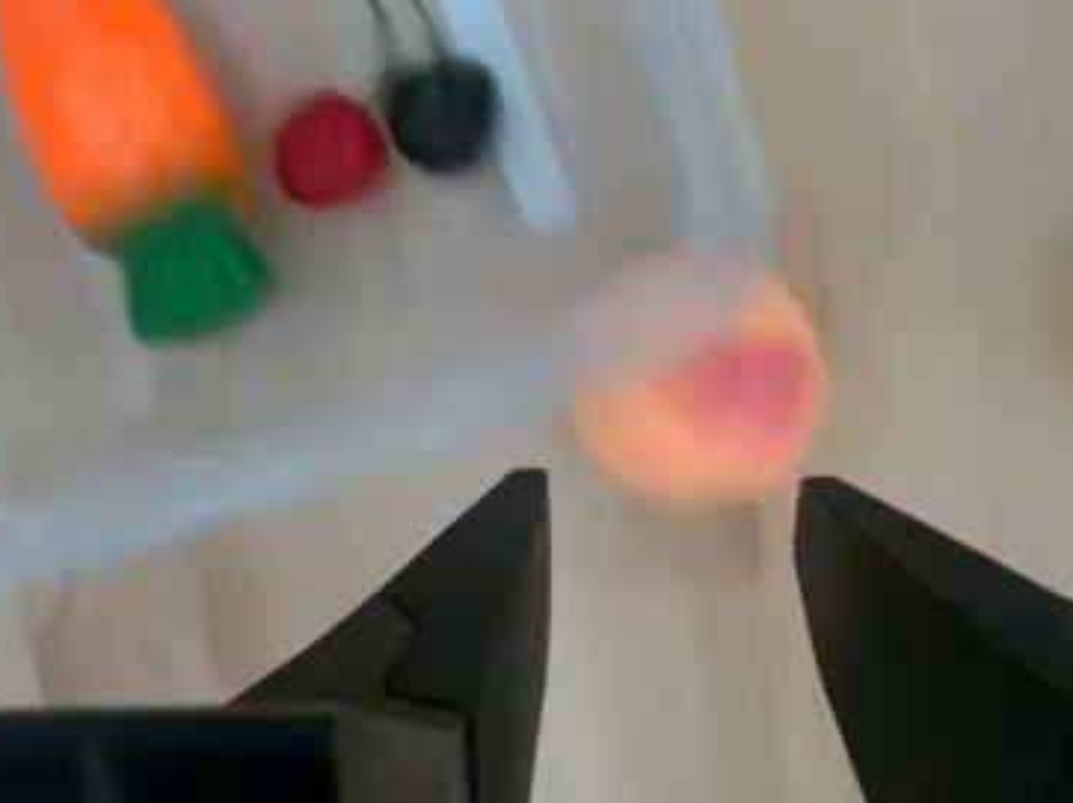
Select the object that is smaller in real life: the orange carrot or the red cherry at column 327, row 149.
red cherry
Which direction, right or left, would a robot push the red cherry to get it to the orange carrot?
left
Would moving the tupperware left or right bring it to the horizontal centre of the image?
right
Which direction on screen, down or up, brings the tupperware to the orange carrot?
up
